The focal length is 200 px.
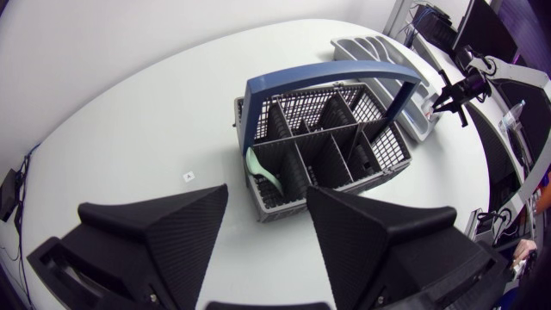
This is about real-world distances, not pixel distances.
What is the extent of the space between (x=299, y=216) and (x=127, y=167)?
0.327 m

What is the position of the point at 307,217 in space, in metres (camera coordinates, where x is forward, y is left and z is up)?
(0.287, -0.064, -0.121)

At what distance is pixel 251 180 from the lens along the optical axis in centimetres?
19.4

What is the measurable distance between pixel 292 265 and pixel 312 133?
19.6 centimetres

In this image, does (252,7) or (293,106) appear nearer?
(293,106)

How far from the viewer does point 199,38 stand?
1.692ft

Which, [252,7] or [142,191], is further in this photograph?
[252,7]

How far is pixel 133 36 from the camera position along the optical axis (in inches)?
14.72

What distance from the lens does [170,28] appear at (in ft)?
1.417

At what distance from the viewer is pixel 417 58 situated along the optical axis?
0.633 meters

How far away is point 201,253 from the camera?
0.073 meters

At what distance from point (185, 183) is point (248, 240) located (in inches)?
5.47

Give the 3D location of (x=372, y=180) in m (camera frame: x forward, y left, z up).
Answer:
(0.205, -0.125, -0.047)

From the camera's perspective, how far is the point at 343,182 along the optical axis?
0.227 m

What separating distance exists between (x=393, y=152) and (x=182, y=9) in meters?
0.589

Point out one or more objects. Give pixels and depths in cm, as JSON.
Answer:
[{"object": "basket", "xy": [331, 141], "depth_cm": 23.8}, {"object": "green utensil", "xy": [262, 170], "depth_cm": 21.0}]

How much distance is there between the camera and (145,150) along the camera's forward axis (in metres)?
0.328

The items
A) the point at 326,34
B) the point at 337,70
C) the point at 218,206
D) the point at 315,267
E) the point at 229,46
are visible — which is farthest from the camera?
the point at 326,34
